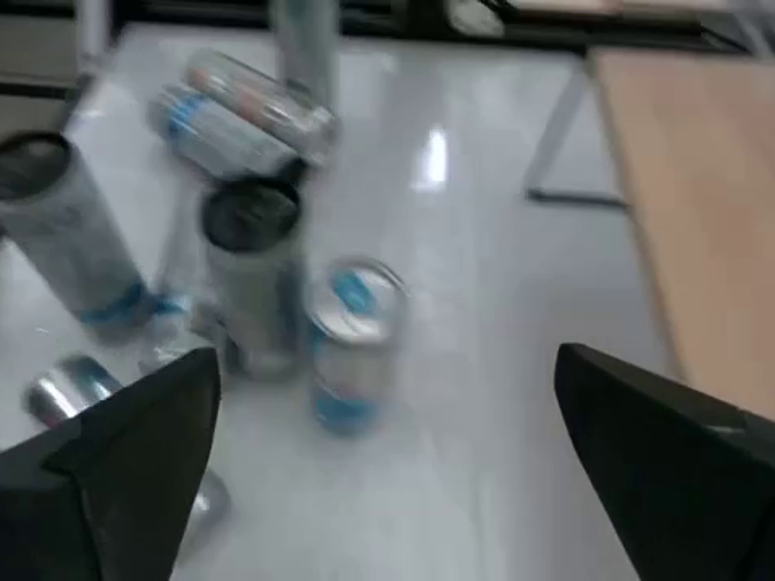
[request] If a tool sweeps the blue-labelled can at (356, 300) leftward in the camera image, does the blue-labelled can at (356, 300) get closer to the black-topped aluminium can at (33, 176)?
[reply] yes
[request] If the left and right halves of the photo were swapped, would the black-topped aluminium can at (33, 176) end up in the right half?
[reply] yes
